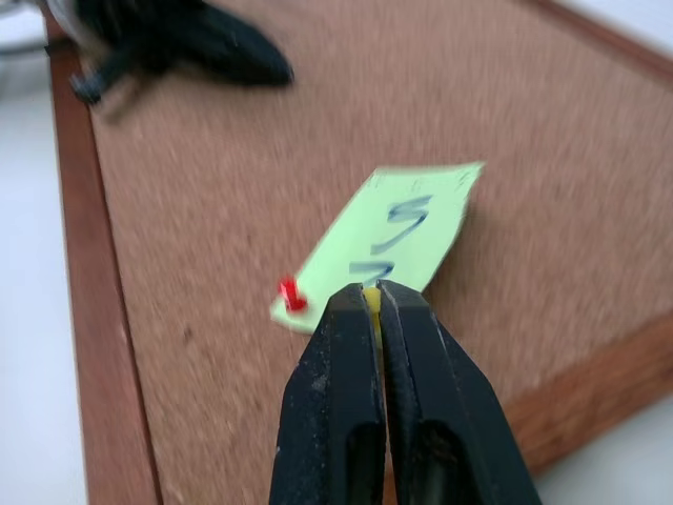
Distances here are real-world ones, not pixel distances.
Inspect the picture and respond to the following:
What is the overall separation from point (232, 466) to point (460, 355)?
0.077 meters

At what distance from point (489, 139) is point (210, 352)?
144 millimetres

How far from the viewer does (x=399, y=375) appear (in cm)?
6.9

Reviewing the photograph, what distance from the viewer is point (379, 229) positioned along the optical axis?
15.4cm

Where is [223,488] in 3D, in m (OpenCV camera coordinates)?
(-0.029, 0.063, 0.110)

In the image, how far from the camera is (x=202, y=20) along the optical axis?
21.8 centimetres

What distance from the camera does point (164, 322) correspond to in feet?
0.460

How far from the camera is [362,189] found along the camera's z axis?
0.168 metres

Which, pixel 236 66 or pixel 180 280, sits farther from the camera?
pixel 236 66

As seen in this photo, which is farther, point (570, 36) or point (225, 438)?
point (570, 36)

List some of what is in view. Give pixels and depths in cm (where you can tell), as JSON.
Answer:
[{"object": "red pushpin", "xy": [290, 296], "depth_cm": 13.5}, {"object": "small yellow pushpin", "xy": [370, 302]}]

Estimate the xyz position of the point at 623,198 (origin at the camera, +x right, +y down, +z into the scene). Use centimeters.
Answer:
(11.3, -2.1, 15.8)

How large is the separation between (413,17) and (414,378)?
0.804 feet

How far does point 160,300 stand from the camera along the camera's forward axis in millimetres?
145

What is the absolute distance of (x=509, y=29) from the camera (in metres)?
0.231

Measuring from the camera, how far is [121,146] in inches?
7.78

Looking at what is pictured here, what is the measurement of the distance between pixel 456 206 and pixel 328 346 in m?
0.095

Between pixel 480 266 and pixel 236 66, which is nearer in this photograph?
pixel 480 266
